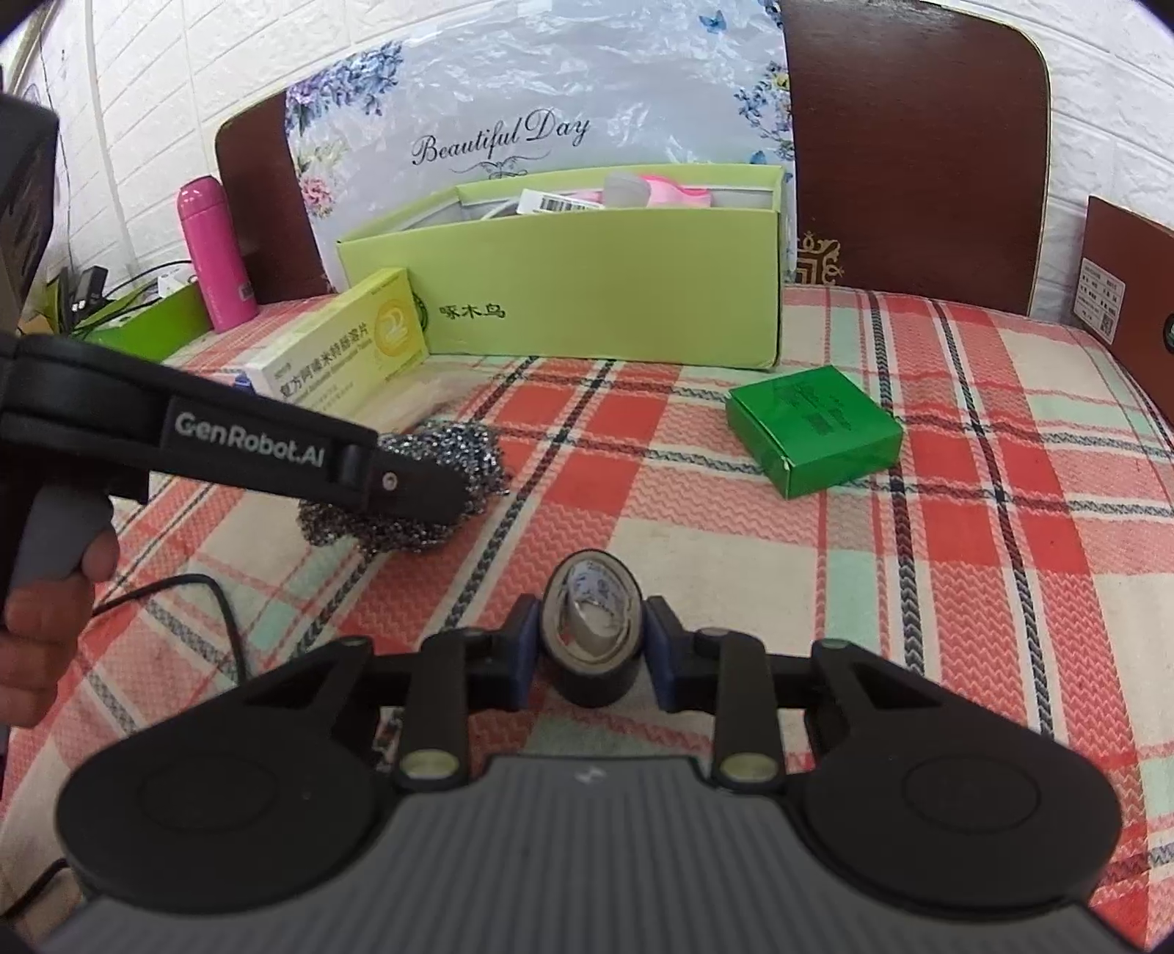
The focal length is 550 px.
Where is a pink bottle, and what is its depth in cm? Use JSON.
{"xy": [202, 203], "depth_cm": 45.8}
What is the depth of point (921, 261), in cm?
34.4
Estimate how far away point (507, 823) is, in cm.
4.7
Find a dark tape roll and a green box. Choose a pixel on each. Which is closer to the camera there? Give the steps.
Dark tape roll: at (593, 627), depth ≈ 12.9 cm
Green box: at (813, 428), depth ≈ 21.4 cm
Depths: 12.9 < 21.4
Answer: dark tape roll
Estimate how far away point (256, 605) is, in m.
0.194
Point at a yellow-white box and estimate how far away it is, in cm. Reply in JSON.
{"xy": [332, 356], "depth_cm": 27.2}
